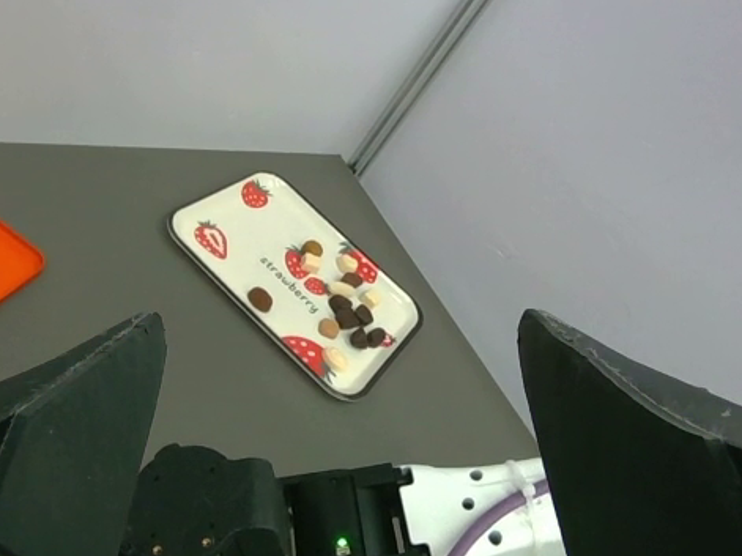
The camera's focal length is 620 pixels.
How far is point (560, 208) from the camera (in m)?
0.922
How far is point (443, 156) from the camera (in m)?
1.074
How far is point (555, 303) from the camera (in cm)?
93.7
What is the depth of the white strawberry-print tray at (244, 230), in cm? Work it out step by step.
Real span ~ 35.4 cm
Opposite edges: (209, 196), (389, 363)
Apparent span = sqrt((389 - 209)**2 + (363 - 196)**2) = 246 px
Distance = focal length * real span / apparent span = 620 * 35.4 / 246 = 89.2 cm
